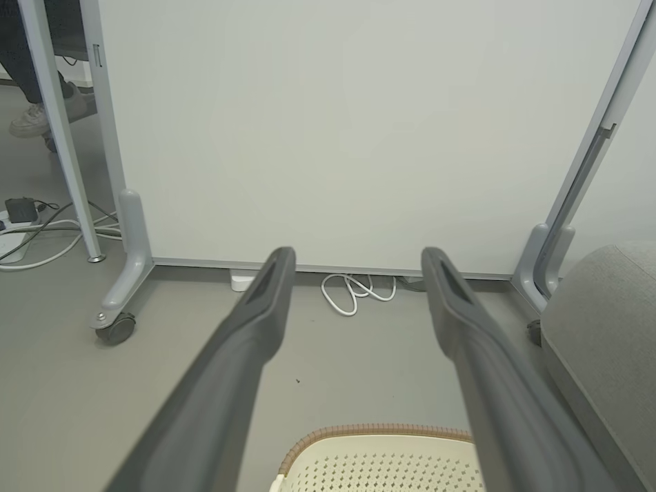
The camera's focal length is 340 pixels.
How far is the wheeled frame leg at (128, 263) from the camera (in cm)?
67.3
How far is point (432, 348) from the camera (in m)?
0.751
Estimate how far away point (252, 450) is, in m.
0.513
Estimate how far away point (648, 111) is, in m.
0.721
